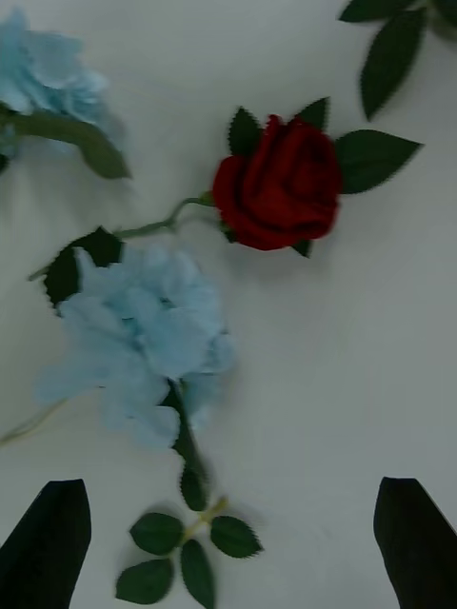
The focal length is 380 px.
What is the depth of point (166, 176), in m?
0.34
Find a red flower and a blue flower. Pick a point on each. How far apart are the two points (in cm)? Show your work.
Red flower: pixel (294, 183), depth: about 22.9 cm
Blue flower: pixel (137, 326), depth: about 22.2 cm
Gap in the image plane: about 12.9 cm
Depth gap = 22.9 - 22.2 = 0.7 cm
Total distance = sqrt(gap in the image plane^2 + depth gap^2) = sqrt(12.9^2 + 0.7^2) = 12.9 cm
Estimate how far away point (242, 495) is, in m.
0.30
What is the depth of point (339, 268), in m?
0.28
